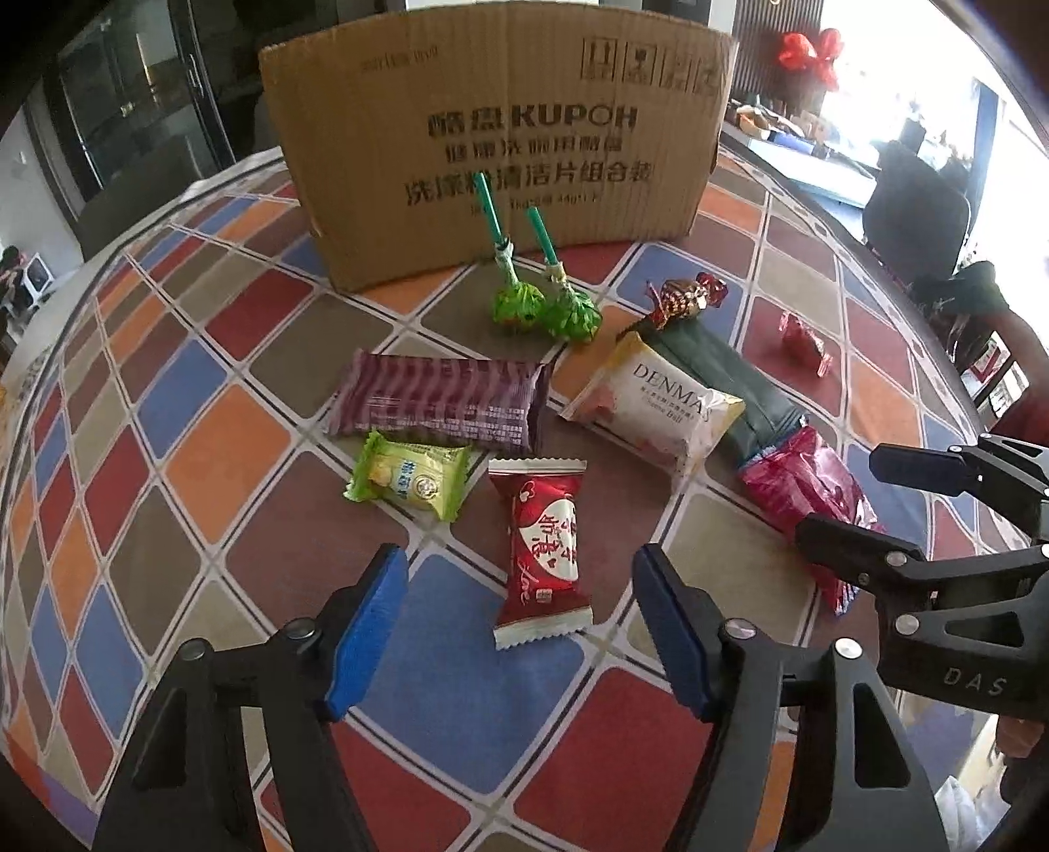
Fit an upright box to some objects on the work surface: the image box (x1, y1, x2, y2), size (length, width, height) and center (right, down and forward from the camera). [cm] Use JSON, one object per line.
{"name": "red candy packet", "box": [488, 459, 593, 649], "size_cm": [6.2, 3.3, 2.0], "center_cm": [0.5, 4.1, 12.9]}
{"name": "beige snack packet", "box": [561, 332, 745, 487], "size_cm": [5.7, 4.1, 2.9], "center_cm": [5.1, -0.6, 15.1]}
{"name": "yellow green candy packet", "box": [344, 430, 469, 522], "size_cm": [4.2, 2.7, 1.6], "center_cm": [-4.3, 1.9, 14.5]}
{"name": "green wrapped lollipop", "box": [528, 206, 603, 343], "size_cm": [3.8, 1.9, 4.7], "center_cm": [1.6, -5.5, 17.0]}
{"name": "green wrapped lollipop", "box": [473, 172, 546, 331], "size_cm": [4.6, 2.1, 6.5], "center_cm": [-1.1, -7.1, 16.9]}

